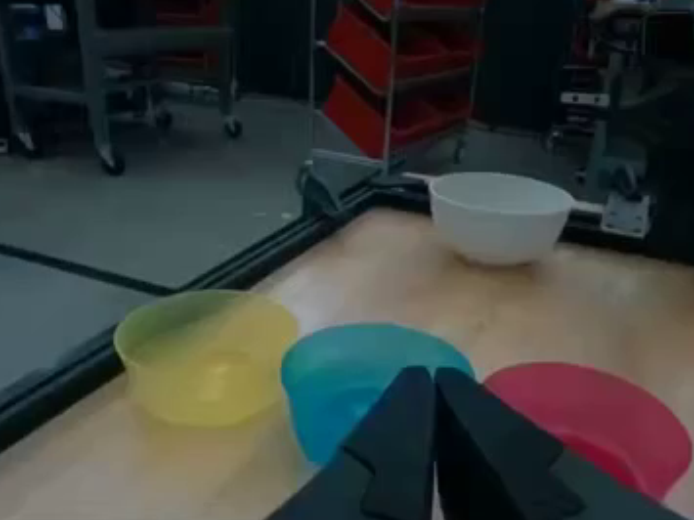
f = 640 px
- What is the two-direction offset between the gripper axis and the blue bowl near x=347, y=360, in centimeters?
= left: 3.4; down: 14.0
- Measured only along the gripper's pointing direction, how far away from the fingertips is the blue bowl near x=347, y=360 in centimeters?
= 29.6
